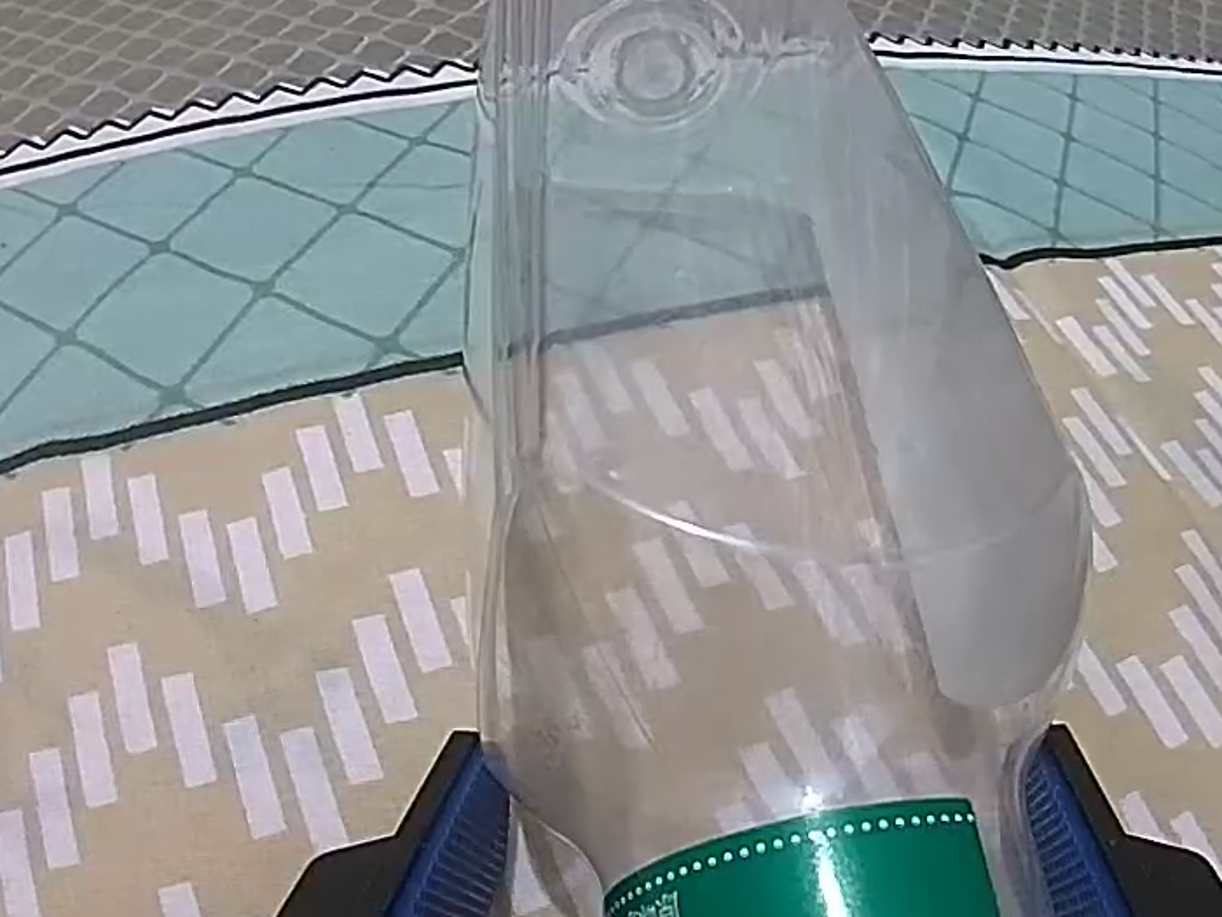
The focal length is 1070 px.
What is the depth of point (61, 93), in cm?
19.6
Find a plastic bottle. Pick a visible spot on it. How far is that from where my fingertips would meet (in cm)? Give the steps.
Where the fingertips would meet: pixel (761, 780), depth ≈ 13.1 cm
Plastic bottle: pixel (786, 495), depth ≈ 11.3 cm
Forward = object depth - fingertip depth = 11.3 - 13.1 = -1.8 cm
Right of the fingertips ≈ 0.3 cm
Down from the fingertips ≈ -3.5 cm
Distance = √(forward² + right² + down²) = √((-1.8)² + 0.3² + (-3.5)²) = 3.9 cm
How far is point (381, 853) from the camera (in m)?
0.092
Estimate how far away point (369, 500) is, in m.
0.152
